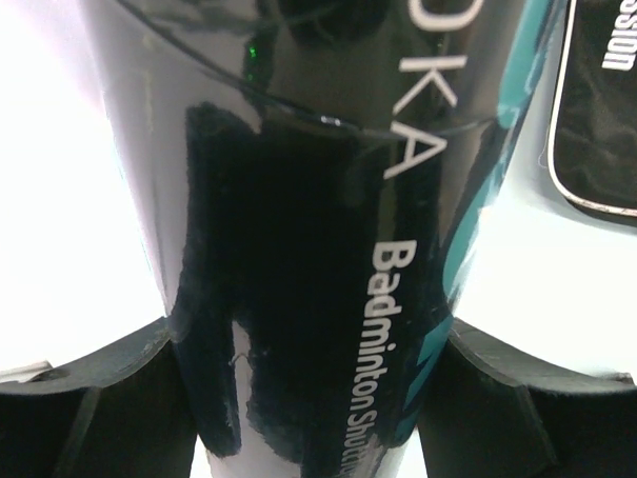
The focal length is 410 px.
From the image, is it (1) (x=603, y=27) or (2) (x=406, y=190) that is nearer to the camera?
(2) (x=406, y=190)

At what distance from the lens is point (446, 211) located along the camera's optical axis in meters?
0.063

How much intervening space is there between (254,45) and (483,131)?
0.109 feet

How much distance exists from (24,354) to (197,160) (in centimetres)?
76.6

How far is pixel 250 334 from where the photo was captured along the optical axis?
0.240 feet

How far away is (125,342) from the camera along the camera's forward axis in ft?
0.304

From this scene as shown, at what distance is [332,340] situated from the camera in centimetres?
7.2

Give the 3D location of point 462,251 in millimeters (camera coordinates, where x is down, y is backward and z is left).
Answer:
(2, -72, -25)

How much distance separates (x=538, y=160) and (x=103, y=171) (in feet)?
1.820

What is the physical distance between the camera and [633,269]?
25.5 cm

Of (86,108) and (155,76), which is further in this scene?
(86,108)

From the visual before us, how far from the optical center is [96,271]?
1.930 ft

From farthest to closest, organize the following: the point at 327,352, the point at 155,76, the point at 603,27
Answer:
the point at 603,27 → the point at 327,352 → the point at 155,76

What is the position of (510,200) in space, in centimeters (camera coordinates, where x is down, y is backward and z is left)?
(-2.8, -29.6, -13.8)

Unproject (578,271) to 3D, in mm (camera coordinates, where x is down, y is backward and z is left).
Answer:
(21, -270, -172)

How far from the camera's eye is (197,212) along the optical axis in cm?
6.3

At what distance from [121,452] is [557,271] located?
0.286 meters

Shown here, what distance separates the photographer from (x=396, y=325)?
2.92 inches

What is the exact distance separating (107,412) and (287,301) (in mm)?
33

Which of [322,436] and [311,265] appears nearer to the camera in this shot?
[311,265]

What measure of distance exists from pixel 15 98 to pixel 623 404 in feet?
2.155

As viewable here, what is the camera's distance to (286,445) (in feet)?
0.297

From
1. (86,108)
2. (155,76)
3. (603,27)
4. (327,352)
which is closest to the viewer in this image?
(155,76)
